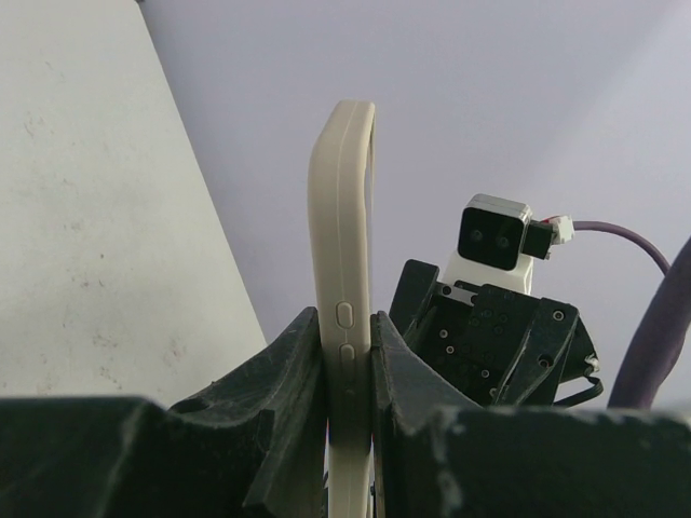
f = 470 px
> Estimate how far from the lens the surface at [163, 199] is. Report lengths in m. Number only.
0.601
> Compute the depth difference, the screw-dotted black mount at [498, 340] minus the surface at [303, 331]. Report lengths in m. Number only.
0.166
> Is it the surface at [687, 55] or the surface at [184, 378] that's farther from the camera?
surface at [687, 55]
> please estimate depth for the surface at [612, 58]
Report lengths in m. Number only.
0.721
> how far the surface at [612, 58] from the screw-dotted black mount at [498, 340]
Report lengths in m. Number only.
0.659
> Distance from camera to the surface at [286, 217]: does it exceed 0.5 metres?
Yes.
